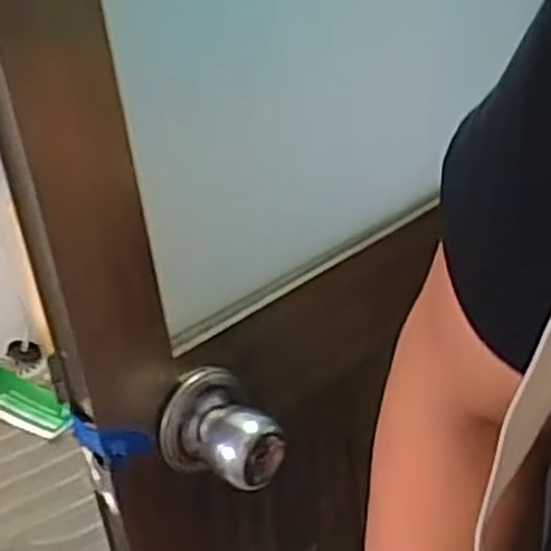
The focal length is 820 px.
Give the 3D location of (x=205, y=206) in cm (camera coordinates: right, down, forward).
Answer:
(-5.6, -5.5, 65.8)

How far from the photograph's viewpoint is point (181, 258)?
69.6cm

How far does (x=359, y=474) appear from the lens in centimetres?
71.7

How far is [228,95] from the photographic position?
1.836 ft

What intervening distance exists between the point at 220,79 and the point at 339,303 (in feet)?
0.60

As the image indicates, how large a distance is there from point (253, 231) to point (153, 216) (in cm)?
8.9

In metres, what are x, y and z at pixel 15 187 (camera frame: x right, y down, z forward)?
(-0.139, -0.047, 0.439)

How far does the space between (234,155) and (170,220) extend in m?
0.08

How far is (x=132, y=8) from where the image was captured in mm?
472

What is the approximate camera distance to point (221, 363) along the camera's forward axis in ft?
1.79

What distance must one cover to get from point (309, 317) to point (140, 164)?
16.9 cm

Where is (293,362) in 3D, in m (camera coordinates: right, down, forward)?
(0.013, 0.062, 0.585)

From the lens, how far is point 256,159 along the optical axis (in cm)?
63.2

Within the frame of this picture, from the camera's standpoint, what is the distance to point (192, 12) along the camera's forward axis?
0.48m

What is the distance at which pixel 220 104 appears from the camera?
1.862 ft

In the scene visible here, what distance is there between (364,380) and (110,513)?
0.24m

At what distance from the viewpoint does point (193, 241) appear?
68.7 centimetres

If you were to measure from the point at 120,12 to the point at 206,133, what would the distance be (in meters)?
0.13
